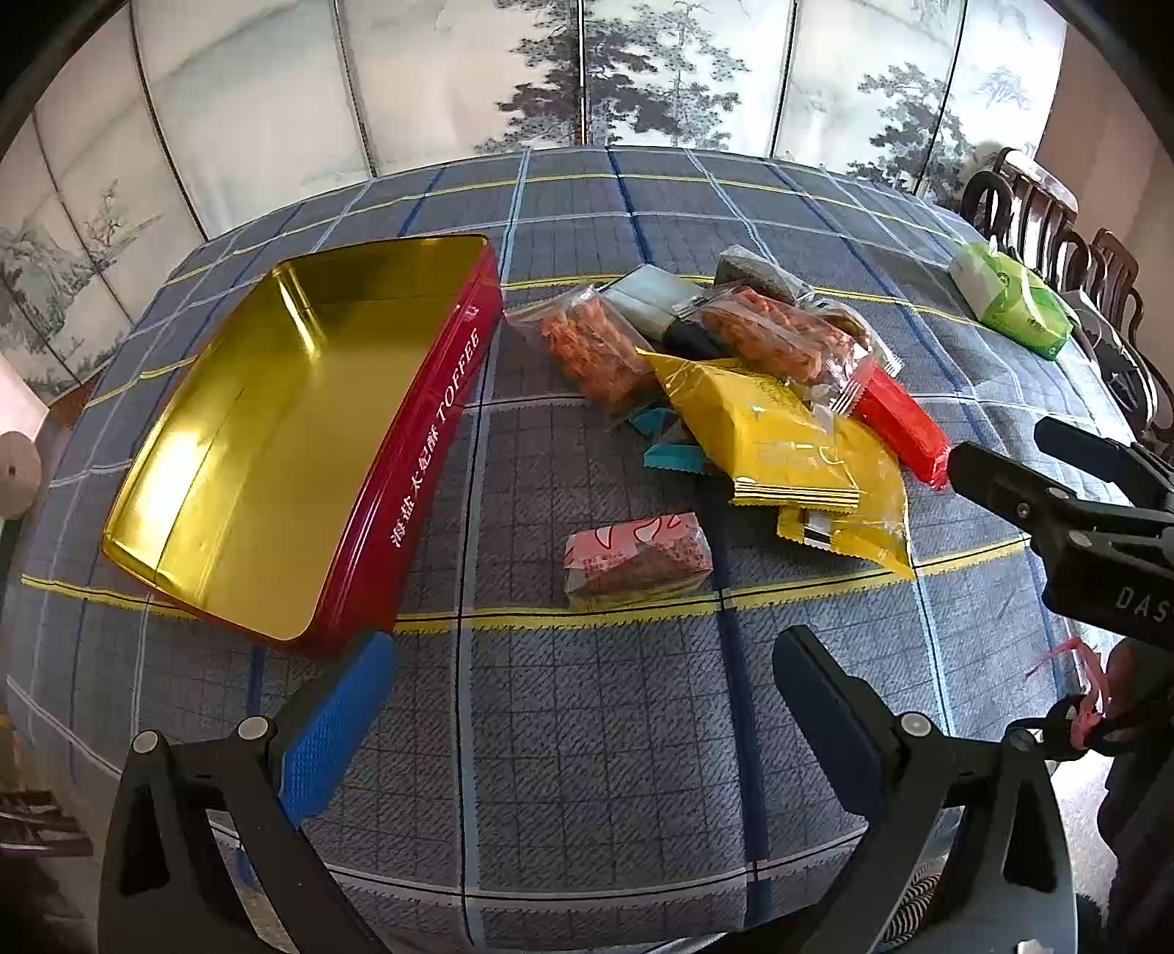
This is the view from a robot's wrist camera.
If the robot picked up the yellow bag at (874, 534), which horizontal direction would it need to carry it to reach the red packet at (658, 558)? Return JSON. Answer: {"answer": "left"}
Would you say the red packet is narrower than 4.3 cm? Return JSON. Answer: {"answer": true}
